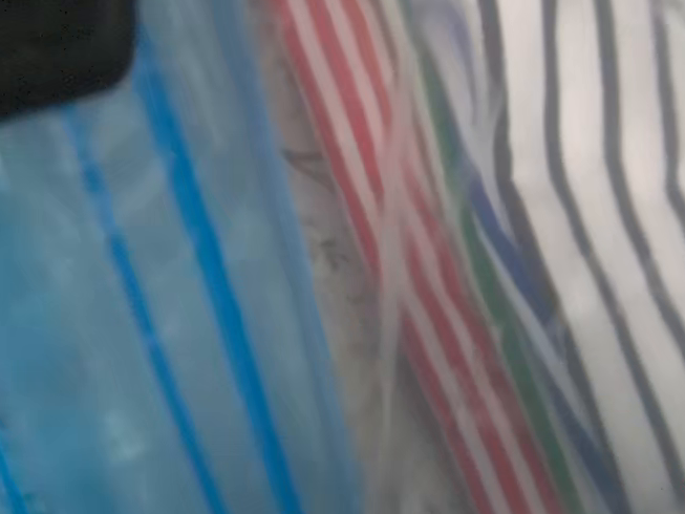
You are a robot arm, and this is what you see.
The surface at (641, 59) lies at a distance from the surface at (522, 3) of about 4.0 cm.
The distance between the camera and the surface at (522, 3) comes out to 17.2 cm.
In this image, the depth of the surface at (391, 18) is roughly 18.7 cm.
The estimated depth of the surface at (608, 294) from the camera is 18.8 cm.
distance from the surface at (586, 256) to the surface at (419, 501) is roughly 7.8 cm
